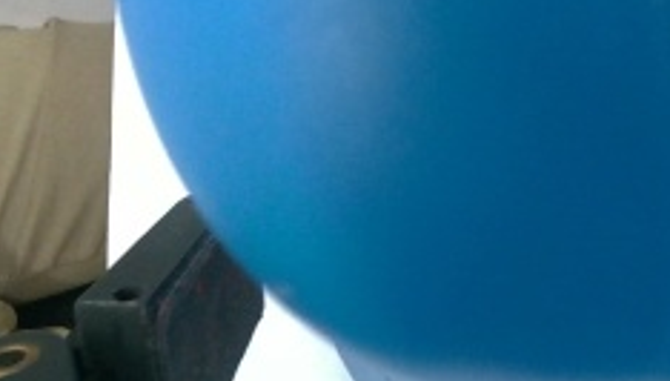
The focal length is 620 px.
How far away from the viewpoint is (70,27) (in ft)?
1.310

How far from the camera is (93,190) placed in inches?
14.84

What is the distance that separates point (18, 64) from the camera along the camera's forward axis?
1.213ft

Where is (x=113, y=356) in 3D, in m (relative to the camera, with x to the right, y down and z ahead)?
(-0.024, 0.018, 0.072)

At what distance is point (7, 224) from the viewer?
0.366m

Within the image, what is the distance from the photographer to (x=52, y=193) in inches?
14.57

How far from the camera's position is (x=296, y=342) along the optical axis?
0.184m

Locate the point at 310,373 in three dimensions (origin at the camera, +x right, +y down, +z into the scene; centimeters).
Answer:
(-0.6, 5.2, 18.0)

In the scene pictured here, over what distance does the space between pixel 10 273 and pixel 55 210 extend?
0.150 ft

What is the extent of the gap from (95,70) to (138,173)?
19.4 centimetres

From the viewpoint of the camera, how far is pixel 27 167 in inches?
14.31

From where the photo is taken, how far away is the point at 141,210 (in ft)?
0.693

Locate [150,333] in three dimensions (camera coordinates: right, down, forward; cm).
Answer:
(-2.0, 1.5, 7.0)

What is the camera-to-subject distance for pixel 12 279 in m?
0.382

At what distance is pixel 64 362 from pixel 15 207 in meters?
0.331
